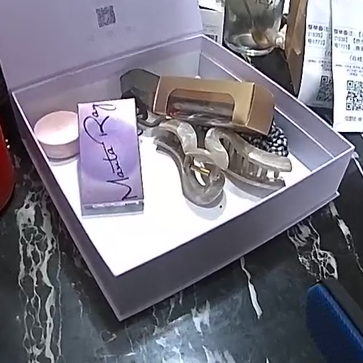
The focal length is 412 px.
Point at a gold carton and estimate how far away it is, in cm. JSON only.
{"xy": [212, 102], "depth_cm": 33.9}
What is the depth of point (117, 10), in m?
0.389
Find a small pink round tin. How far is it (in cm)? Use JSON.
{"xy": [58, 135], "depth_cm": 37.5}
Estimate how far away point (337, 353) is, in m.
0.085
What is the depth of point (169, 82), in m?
0.369
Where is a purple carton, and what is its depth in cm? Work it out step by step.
Position in the image: (112, 152)
Opposite edges: (79, 160), (140, 155)
Apparent size = √((140 − 79)² + (160 − 155)²) = 61 px
Real size ≈ 5.0 cm
Depth = focal length × real size ÷ apparent size = 412 × 5.0 ÷ 61 = 33.8 cm
